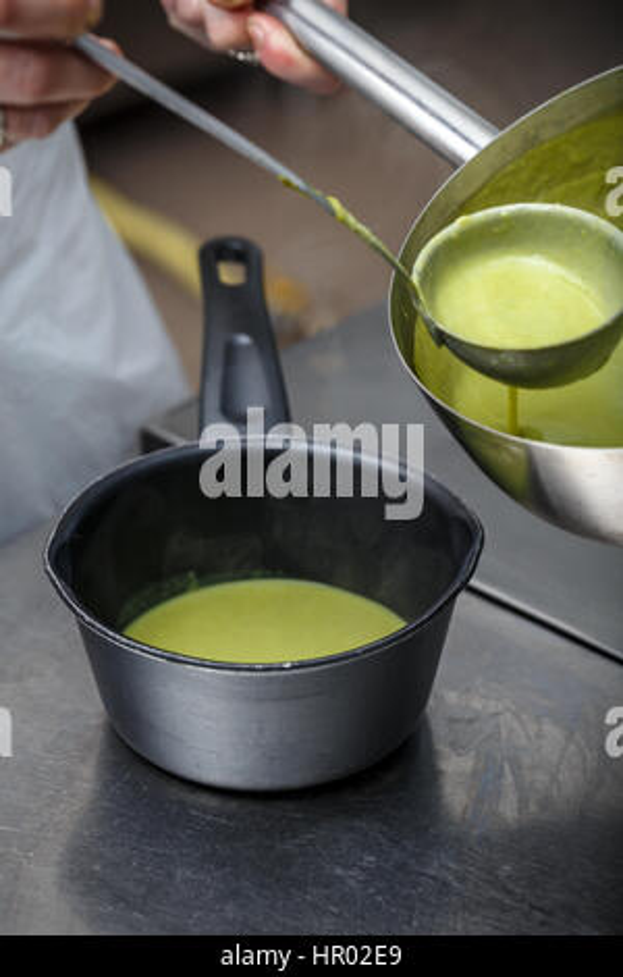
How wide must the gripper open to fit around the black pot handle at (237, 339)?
My estimate is 3.0 cm.
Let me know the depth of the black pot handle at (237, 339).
Roughly 84.1 cm from the viewpoint.
